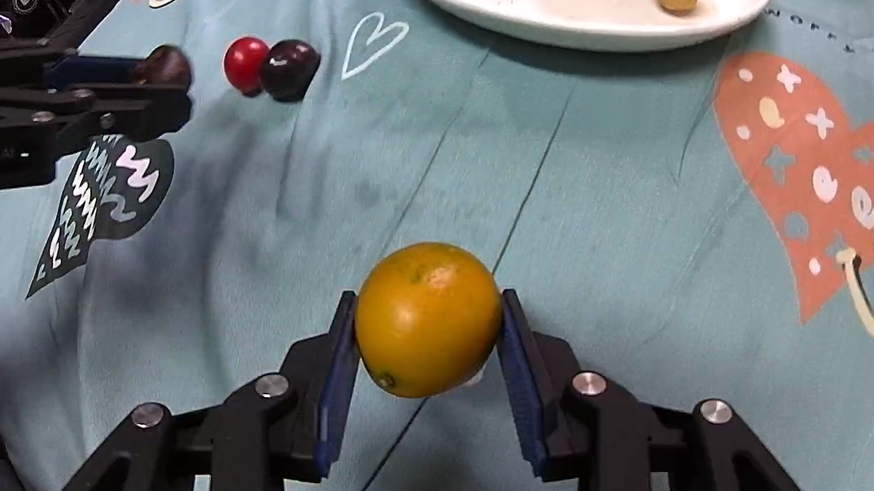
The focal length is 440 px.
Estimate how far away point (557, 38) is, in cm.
17.6
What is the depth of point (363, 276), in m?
0.168
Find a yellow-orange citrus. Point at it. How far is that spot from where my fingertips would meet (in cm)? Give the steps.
Where the fingertips would meet: at (435, 313), depth ≈ 12.9 cm
Yellow-orange citrus: at (428, 319), depth ≈ 9.4 cm
Forward = object depth - fingertip depth = 9.4 - 12.9 = -3.5 cm
Right of the fingertips ≈ -0.2 cm
Down from the fingertips ≈ -0.9 cm
Total distance = √(forward² + right² + down²) = √((-3.5)² + (-0.2)² + (-0.9)²) = 3.6 cm
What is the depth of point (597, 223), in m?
0.157
